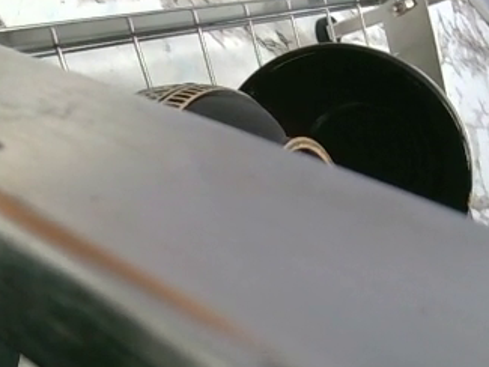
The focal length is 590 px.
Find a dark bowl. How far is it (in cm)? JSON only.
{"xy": [384, 121], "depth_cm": 25.0}
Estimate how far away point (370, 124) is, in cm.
25.4
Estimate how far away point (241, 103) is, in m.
0.201
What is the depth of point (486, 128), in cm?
64.8
